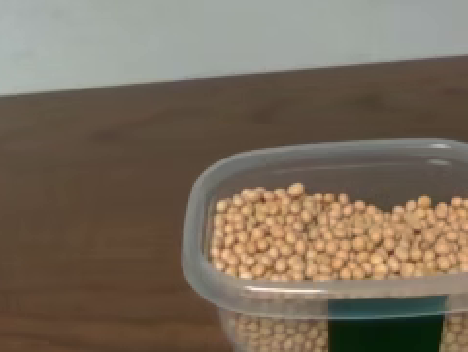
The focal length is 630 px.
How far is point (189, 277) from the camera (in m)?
0.28
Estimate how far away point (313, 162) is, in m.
0.34
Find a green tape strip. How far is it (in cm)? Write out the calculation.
Location: (383, 349)
Opposite edges: (329, 344), (437, 344)
Apparent span = 437 − 329 = 108 px
Actual span ≈ 4.6 cm
Distance from the camera = focal length × actual span / apparent span = 630 × 4.6 / 108 = 26.8 cm
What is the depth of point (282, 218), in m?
0.31
